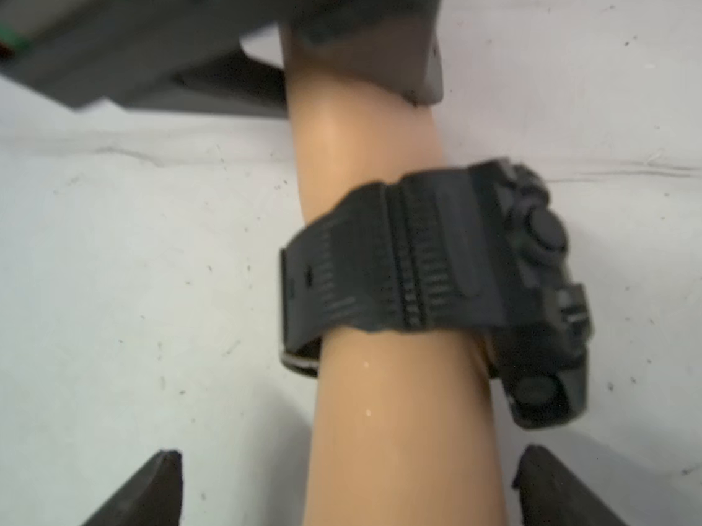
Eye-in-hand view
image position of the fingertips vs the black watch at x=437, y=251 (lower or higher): lower
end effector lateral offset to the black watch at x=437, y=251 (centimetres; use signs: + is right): +1.6
